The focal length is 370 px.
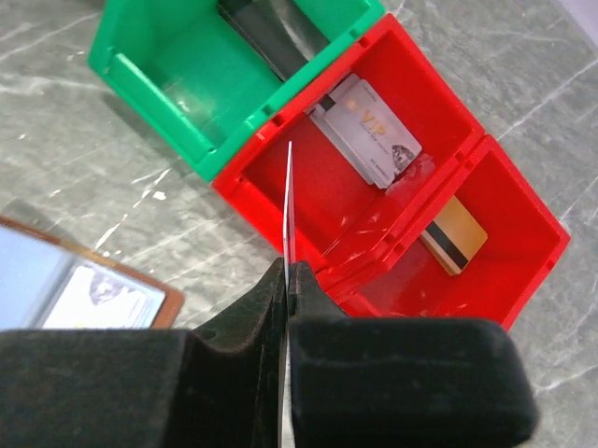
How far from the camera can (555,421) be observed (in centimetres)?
39.0

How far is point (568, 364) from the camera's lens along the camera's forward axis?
1.309 ft

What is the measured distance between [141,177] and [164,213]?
0.03m

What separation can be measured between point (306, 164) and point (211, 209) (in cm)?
9.1

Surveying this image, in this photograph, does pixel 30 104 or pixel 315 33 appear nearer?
pixel 30 104

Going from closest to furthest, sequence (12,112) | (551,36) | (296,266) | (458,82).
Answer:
(296,266) < (12,112) < (458,82) < (551,36)

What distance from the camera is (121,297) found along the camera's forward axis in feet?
0.91

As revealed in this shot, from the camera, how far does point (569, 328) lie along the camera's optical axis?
40.2 centimetres

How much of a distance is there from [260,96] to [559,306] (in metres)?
0.39

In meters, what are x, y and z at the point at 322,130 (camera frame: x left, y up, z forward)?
(-0.015, 0.082, 0.329)

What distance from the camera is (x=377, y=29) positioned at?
26.5 cm

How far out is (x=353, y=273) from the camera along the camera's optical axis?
267mm

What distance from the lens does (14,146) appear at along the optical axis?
0.881 ft

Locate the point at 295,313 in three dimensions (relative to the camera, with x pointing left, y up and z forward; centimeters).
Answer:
(0.3, -2.3, 9.1)

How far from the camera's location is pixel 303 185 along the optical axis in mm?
324

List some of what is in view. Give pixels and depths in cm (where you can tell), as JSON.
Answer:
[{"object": "thin credit card", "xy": [288, 201]}, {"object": "gold card", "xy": [453, 233], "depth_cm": 35.3}, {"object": "white VIP card", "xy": [369, 131], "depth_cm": 33.1}, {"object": "red bin", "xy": [280, 149], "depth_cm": 32.0}]

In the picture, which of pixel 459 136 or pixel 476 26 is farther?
pixel 476 26

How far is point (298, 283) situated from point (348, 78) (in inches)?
10.43
